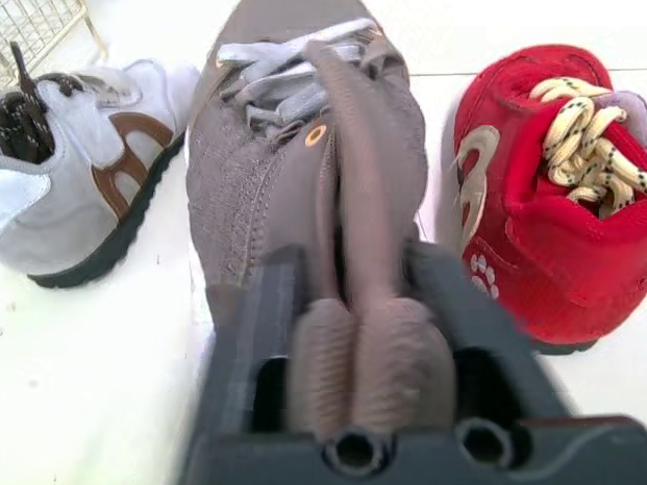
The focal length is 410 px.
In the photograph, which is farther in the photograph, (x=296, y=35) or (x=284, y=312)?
(x=296, y=35)

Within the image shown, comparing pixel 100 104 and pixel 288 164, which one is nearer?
pixel 288 164

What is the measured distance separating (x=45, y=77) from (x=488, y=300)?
8.05 inches

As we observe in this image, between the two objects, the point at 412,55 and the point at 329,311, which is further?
the point at 412,55

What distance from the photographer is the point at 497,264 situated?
13.8cm

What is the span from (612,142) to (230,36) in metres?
0.144

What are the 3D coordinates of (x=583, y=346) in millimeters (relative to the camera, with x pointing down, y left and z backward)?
(37, -93, -143)

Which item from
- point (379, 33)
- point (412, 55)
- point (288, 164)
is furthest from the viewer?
point (412, 55)

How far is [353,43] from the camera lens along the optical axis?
0.468 ft

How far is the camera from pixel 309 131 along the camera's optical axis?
4.36 inches

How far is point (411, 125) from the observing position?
0.128m

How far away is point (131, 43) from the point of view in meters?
0.303

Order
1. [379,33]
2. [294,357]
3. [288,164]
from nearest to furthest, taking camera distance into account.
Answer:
[294,357], [288,164], [379,33]

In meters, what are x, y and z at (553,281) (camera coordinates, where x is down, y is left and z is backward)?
(0.012, -0.069, -0.121)

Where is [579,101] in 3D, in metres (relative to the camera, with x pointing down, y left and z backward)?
(-0.044, -0.081, -0.126)

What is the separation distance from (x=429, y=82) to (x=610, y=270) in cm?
15.8

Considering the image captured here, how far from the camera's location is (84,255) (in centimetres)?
18.4

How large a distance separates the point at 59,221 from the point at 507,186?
0.175m

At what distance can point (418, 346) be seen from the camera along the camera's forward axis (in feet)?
0.205

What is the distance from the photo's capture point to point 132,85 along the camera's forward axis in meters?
0.213

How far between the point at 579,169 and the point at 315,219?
9.2cm

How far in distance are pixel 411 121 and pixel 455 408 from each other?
9.2cm

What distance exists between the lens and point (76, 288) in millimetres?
181
